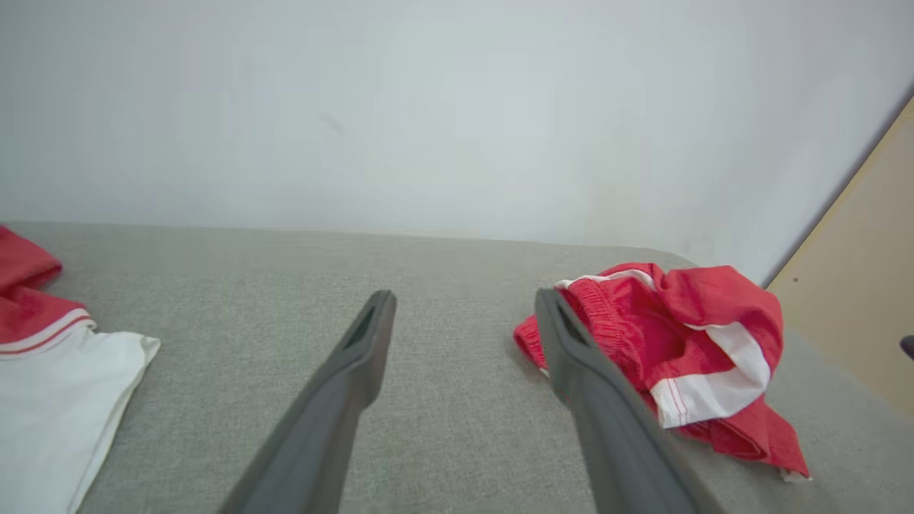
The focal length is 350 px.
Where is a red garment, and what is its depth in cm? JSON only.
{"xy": [683, 325], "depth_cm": 22.9}
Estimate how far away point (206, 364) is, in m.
0.198
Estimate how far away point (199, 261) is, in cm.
27.8
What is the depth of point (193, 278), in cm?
25.9
